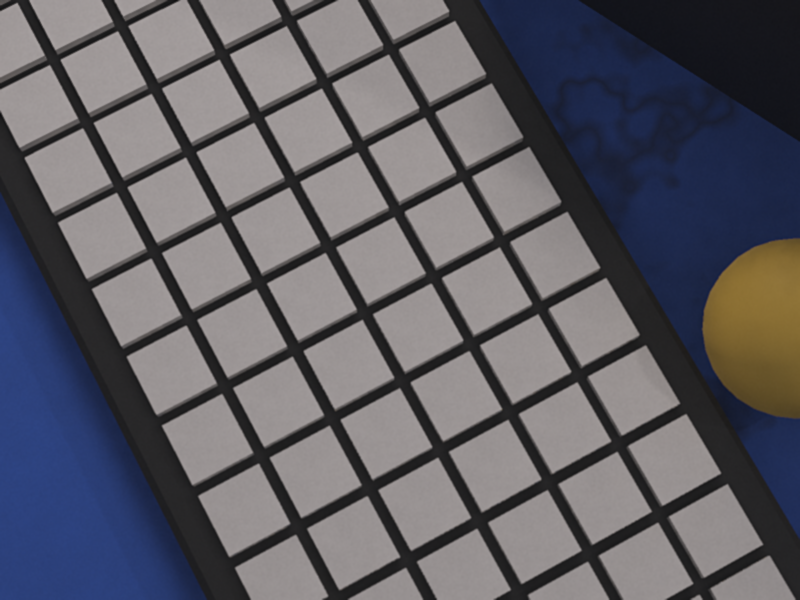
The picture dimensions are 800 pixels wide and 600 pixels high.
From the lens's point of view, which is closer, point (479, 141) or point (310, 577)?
point (310, 577)

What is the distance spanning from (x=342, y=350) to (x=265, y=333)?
0.063ft

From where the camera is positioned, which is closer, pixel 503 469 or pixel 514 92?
pixel 503 469

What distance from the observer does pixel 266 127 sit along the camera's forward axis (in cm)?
40.6

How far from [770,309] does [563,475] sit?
0.206 ft

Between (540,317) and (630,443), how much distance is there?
0.037 m

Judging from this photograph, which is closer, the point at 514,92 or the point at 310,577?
the point at 310,577

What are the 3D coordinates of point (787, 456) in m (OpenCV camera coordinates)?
(0.096, 0.039, 0.401)

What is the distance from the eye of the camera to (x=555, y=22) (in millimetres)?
427

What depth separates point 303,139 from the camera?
402 mm

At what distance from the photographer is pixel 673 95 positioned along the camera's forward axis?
0.423m

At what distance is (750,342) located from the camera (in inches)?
14.59

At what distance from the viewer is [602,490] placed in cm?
38.2

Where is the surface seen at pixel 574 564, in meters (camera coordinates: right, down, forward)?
(0.041, 0.062, 0.381)

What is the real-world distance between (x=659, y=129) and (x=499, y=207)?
0.053 metres

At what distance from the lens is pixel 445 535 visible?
0.383 m

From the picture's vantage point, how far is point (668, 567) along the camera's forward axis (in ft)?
1.240

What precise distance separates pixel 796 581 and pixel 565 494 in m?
0.058

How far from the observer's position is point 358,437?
38.5 centimetres

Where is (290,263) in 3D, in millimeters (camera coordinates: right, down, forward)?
(-27, -9, 398)

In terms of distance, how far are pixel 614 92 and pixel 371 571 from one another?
140 mm
